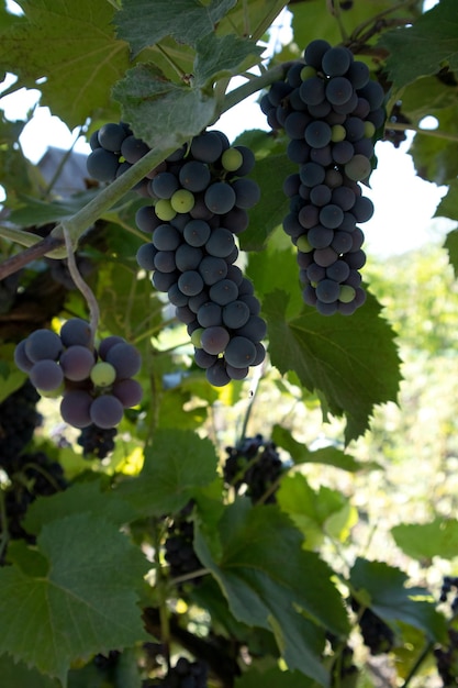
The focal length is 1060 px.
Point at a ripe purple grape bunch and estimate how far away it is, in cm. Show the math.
Location: (328, 167)
Opposite edges: (322, 40), (331, 314)
Size in pixels = √((331 − 322)² + (314 − 40)²) = 274 px
Real size ≈ 13.6 cm
Distance from the camera = focal length × real size / size in pixels = 1060 × 13.6 / 274 = 52.6 cm
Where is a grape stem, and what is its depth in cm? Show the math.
Location: (82, 287)
Opposite edges: (64, 226), (92, 345)
Size in pixels = √((92 − 64)² + (345 − 226)²) = 122 px
Real size ≈ 5.7 cm
Distance from the camera = focal length × real size / size in pixels = 1060 × 5.7 / 122 = 49.5 cm
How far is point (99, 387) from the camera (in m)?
0.500
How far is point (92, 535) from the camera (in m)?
0.698
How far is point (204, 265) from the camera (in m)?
0.490
